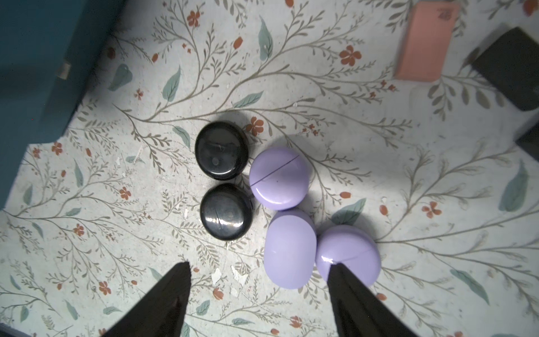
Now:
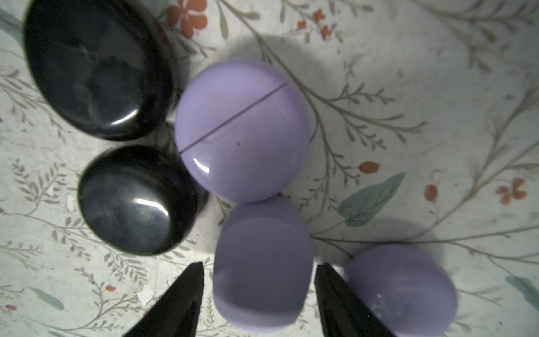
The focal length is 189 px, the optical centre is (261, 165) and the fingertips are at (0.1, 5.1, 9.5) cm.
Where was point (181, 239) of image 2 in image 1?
[244, 234]
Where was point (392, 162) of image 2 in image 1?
[357, 192]
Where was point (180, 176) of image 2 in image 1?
[246, 198]
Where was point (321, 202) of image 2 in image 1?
[321, 214]
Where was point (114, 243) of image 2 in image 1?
[214, 232]
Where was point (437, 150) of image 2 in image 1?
[381, 185]
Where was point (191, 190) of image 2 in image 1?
[251, 206]
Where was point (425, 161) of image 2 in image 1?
[376, 192]
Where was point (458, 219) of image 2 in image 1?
[404, 226]
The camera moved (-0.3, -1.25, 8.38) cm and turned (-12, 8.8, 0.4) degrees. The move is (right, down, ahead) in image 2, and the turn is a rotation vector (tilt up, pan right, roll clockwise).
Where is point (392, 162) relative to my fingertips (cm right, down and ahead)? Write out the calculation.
Same point in image 1: (357, 192)
Lens distortion: small
With the camera's turn undone = (357, 192) rotated by (12, -8.8, -0.4) degrees = (322, 151)
Parallax in x = 322 − 392 = -70 px
Pixels from centre = 322 − 261 = 61 px
Depth = (focal length × move right − pixels from centre × move ahead) / parallax = (189 × (-0.3) − 61 × 8.38) / (-70) = (-56.7 − 511.18) / (-70) = -567.88 / (-70) = 8.1 cm
Right of the camera = (x − centre x) × depth / focal length = (392 − 261) × 8.1 / 189 = 5.6 cm
Down from the camera = (y − centre y) × depth / focal length = (162 − 165) × 8.1 / 189 = -0.1 cm
From the fingertips = (right, down, depth) − fingertips = (5.6, -0.1, 8.1) − (0.1, 5.1, 9.5) = (5.5, -5.2, -1.4) cm
Between the fingers? no
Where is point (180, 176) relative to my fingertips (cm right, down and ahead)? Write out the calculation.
Same point in image 1: (246, 198)
Lens distortion: small
With the camera's turn undone = (246, 198) rotated by (12, -8.8, -0.4) degrees = (217, 159)
Parallax in x = 217 − 180 = 37 px
Pixels from centre = 217 − 261 = -44 px
Depth = (focal length × move right − pixels from centre × move ahead) / parallax = (189 × (-0.3) − (-44) × 8.38) / 37 = (-56.7 − (-368.72)) / 37 = 312.02 / 37 = 8.4 cm
Right of the camera = (x − centre x) × depth / focal length = (180 − 261) × 8.4 / 189 = -3.6 cm
Down from the camera = (y − centre y) × depth / focal length = (176 − 165) × 8.4 / 189 = 0.5 cm
From the fingertips = (right, down, depth) − fingertips = (-3.6, 0.5, 8.4) − (0.1, 5.1, 9.5) = (-3.7, -4.6, -1.1) cm
Between the fingers? no
